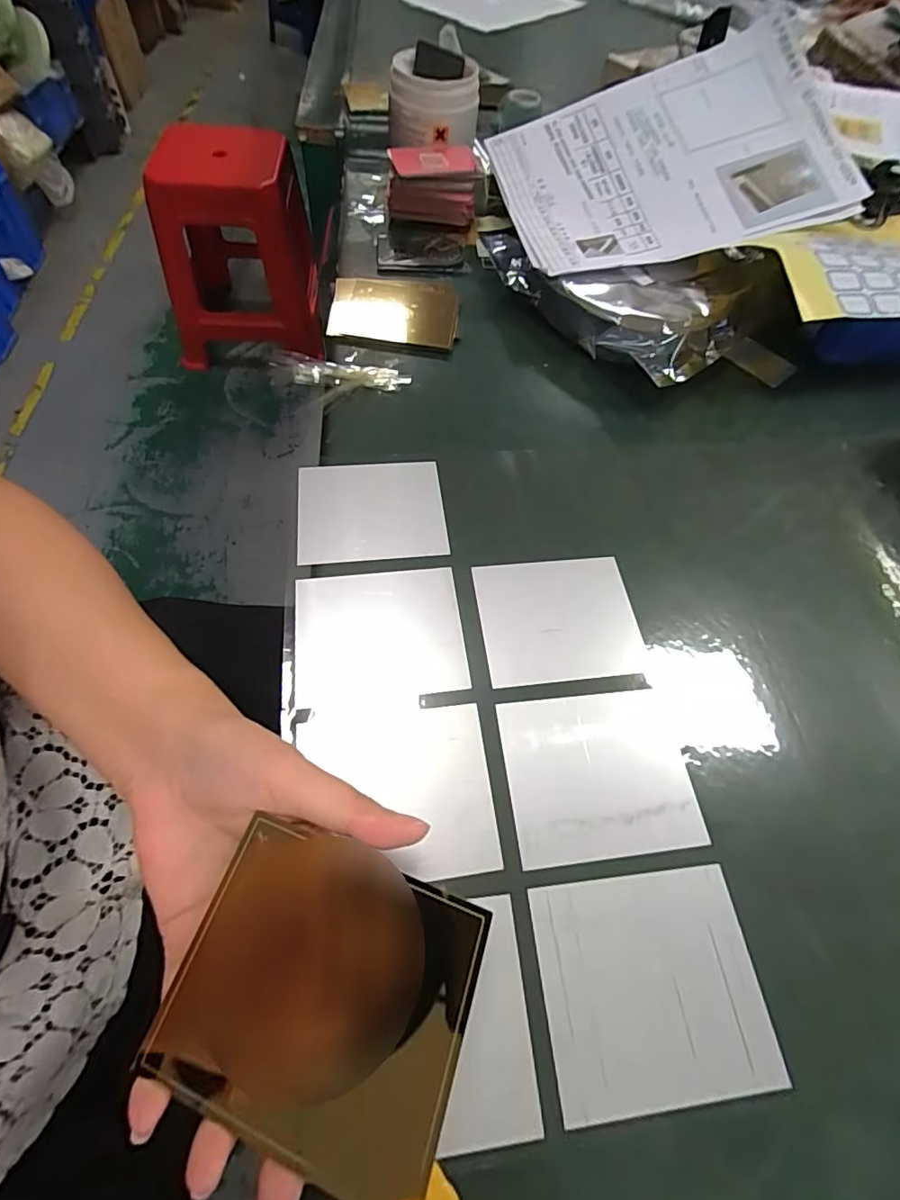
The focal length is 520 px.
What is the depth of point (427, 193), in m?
0.519
